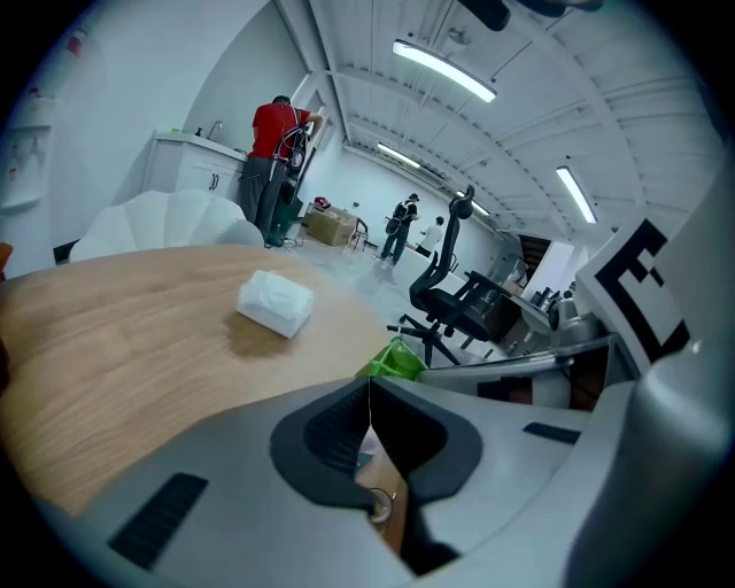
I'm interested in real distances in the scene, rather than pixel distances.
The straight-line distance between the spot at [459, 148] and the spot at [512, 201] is 185 cm.
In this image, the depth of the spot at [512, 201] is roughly 310 cm.
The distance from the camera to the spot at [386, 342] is 35 cm.
